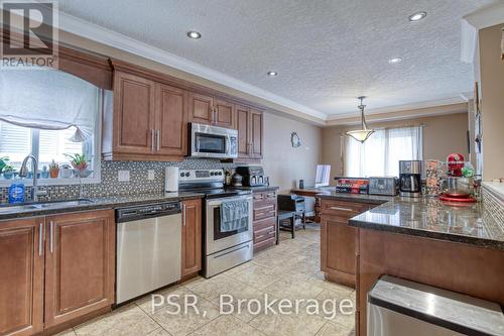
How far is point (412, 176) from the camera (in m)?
2.553
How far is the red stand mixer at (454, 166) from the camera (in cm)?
234.8
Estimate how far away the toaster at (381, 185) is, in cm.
266.6
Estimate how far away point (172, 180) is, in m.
2.973
